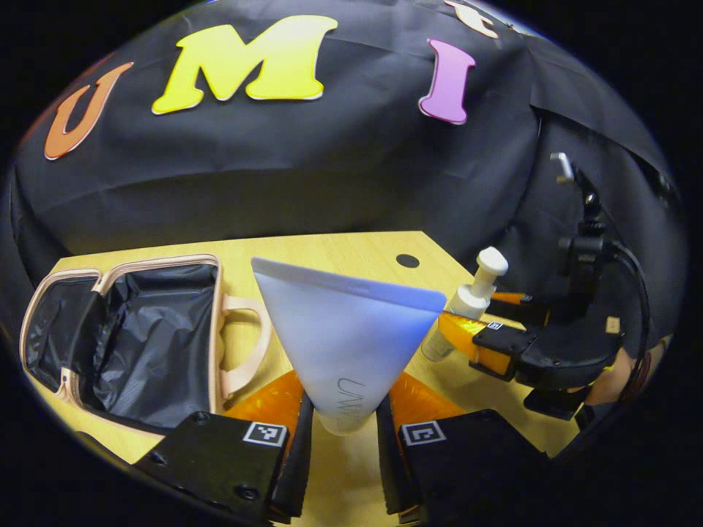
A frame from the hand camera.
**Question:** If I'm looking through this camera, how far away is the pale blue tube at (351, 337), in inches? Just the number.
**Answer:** 2.6

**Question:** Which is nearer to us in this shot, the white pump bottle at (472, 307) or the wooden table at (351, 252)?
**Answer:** white pump bottle

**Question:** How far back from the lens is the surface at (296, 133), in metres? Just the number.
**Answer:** 0.354

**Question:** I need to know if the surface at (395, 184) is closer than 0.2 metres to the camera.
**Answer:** No.

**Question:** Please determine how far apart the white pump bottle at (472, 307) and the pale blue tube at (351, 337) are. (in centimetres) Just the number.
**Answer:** 20.3

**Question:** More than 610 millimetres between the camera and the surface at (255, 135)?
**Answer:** No.

